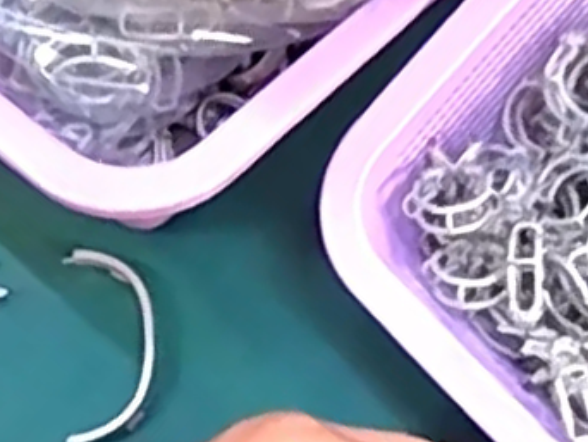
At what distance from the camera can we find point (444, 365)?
12.27 inches

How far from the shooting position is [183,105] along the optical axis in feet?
1.136

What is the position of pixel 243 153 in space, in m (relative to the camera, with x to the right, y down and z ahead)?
(-0.014, -0.018, 0.302)

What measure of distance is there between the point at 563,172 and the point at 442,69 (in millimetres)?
52

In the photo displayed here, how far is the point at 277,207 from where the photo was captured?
0.381 m

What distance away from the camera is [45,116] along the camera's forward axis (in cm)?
33.6

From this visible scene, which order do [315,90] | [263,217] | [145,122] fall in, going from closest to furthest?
[315,90], [145,122], [263,217]

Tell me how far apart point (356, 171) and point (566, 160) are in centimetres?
6.7

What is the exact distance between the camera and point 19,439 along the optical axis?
1.096 ft

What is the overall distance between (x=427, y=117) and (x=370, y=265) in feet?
0.159

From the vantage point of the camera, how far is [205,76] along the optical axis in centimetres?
34.6

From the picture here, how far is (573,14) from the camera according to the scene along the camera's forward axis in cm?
34.6

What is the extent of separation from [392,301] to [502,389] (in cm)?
3.9

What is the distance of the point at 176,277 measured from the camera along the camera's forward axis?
0.363m

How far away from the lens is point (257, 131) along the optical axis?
303 millimetres

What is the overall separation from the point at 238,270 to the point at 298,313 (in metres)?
0.025

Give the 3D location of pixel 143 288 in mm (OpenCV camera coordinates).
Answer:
(-49, 22, 359)

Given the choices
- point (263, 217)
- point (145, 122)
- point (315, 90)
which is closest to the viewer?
point (315, 90)

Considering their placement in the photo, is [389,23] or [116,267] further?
[116,267]

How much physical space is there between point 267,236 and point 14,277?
84mm

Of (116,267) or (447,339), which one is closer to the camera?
(447,339)

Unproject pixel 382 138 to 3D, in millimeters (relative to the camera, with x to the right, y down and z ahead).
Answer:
(26, -24, 323)

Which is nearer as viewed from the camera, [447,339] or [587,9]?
[447,339]
